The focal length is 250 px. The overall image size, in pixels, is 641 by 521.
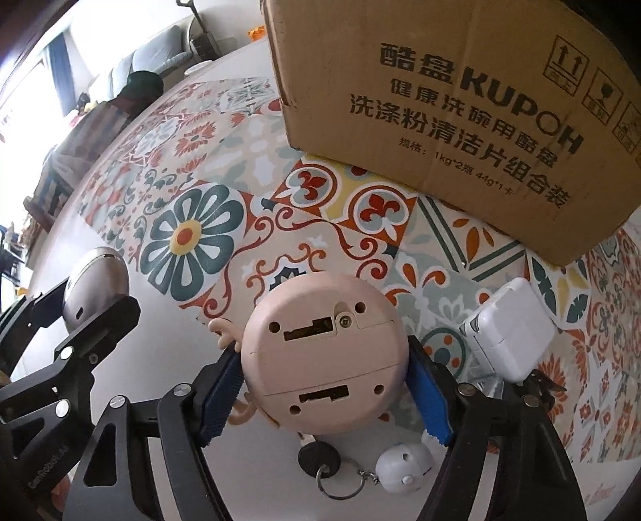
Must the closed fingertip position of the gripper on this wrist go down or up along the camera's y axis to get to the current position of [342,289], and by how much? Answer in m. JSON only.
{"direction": "up", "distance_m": 0.031}

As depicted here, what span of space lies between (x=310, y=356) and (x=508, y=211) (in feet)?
0.463

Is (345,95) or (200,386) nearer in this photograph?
(200,386)

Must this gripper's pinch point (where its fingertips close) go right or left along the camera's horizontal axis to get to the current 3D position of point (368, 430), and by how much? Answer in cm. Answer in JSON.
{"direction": "right", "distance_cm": 2.1}

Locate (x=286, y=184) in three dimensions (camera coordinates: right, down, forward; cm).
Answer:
(-2.7, -6.5, 16.6)

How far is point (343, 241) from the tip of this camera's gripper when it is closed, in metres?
0.060

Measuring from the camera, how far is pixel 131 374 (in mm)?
123

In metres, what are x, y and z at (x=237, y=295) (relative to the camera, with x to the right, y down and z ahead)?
(-0.051, 0.011, 0.138)

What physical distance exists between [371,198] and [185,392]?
0.149m

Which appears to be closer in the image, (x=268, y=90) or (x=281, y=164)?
(x=281, y=164)

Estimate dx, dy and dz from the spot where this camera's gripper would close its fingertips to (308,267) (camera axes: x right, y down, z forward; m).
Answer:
(-0.010, -0.042, 0.012)

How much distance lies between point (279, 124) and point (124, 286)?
189 millimetres

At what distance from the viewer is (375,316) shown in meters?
0.094

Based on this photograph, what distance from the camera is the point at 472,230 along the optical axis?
0.142 m

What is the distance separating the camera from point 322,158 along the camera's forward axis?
0.173 meters

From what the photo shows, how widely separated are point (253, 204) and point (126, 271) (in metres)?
0.095

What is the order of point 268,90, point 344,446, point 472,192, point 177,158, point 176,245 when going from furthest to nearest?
1. point 268,90
2. point 177,158
3. point 176,245
4. point 472,192
5. point 344,446

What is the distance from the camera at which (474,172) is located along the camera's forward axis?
11.2cm

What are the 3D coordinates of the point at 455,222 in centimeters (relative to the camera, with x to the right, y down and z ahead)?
(8.7, -3.5, 14.5)

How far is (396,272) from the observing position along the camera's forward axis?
136 mm

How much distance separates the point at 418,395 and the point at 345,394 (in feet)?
0.099

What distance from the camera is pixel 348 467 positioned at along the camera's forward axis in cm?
9.9

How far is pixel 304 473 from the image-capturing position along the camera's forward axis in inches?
3.89

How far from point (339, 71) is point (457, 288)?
0.138m

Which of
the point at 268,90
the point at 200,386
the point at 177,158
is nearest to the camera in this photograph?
the point at 200,386

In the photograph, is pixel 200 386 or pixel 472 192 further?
pixel 472 192

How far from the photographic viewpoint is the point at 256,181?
0.559 ft
